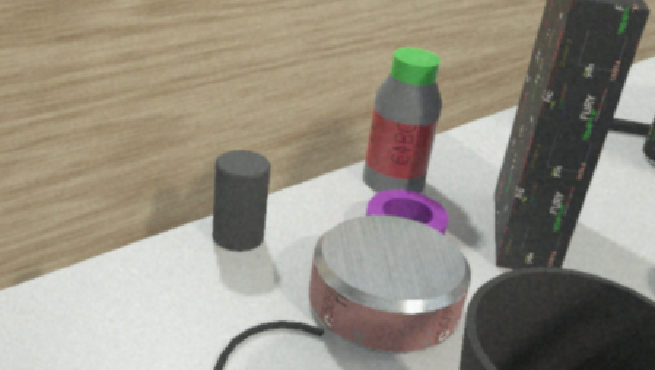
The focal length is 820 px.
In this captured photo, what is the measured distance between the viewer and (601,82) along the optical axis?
428 mm

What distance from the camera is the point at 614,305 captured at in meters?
0.297

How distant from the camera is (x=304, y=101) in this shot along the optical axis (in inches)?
39.24

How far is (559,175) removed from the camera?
0.458 metres

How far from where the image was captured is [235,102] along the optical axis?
3.016 feet

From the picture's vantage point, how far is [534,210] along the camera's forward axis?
0.471 meters

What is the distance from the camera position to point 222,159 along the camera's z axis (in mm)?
463

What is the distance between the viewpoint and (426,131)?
0.531 meters
